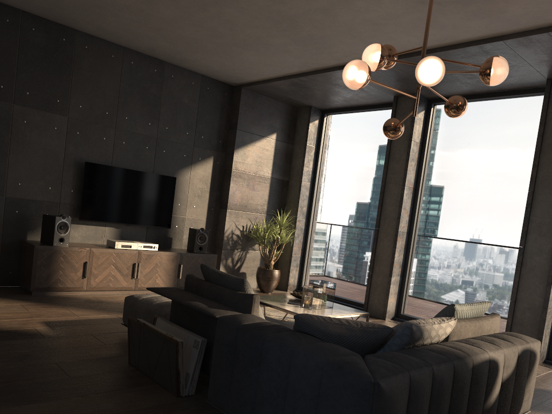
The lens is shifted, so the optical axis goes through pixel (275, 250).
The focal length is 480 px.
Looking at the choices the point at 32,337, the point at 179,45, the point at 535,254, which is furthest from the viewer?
the point at 179,45

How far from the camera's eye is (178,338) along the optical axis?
2.93 metres

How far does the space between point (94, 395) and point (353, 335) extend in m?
1.57

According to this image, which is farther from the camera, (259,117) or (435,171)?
(259,117)

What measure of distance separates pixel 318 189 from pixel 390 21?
3.66 m

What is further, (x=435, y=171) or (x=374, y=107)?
(x=374, y=107)

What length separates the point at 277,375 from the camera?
2.31m

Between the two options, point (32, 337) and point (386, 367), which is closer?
point (386, 367)

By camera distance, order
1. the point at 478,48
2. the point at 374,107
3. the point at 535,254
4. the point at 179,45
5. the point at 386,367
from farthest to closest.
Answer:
1. the point at 374,107
2. the point at 179,45
3. the point at 535,254
4. the point at 478,48
5. the point at 386,367

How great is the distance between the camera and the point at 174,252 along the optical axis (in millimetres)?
6332

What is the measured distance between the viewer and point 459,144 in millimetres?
6056

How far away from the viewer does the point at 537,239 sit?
200 inches

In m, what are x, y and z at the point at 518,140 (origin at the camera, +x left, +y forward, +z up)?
(-2.82, 5.53, 1.28)

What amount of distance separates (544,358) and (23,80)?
643 centimetres

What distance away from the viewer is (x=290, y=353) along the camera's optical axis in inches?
89.9

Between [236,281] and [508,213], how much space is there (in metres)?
3.95

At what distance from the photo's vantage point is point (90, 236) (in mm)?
6009

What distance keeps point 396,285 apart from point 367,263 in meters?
0.69

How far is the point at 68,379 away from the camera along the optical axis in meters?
2.99

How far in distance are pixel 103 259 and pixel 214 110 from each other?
2.79 m

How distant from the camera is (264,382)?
2.37 metres

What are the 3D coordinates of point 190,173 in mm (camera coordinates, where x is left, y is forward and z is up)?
(1232, 6862, 1107)

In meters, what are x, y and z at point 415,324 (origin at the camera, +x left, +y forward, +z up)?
(-0.73, 2.49, -0.38)
